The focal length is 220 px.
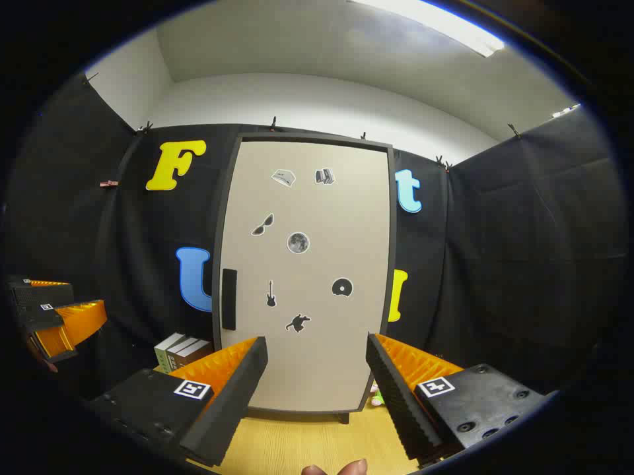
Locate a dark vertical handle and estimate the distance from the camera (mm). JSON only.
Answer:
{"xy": [230, 298], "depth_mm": 388}

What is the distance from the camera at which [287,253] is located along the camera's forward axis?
41.6 centimetres

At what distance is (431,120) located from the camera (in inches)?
59.17

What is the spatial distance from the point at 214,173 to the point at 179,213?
24.2cm

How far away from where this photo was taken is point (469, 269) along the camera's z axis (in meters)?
0.761

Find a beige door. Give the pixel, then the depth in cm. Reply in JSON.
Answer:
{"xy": [306, 264], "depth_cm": 41.6}

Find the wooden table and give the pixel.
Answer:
(298, 448)

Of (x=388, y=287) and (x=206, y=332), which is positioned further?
(x=206, y=332)

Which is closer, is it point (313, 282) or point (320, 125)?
point (313, 282)

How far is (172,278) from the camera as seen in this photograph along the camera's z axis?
28.33 inches

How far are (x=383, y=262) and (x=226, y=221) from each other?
0.342 metres

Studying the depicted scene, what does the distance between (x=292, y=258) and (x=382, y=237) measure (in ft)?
0.641

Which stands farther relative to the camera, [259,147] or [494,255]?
[494,255]

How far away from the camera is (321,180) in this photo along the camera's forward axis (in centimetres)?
44.4

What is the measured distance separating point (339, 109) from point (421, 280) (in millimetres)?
1388

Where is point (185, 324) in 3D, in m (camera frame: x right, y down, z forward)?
(-0.571, 0.430, 0.725)

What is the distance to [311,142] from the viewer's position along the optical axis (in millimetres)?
458

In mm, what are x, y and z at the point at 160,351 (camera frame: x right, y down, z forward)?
(-440, 362, 389)

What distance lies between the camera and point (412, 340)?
3.209ft

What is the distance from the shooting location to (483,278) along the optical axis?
0.680m
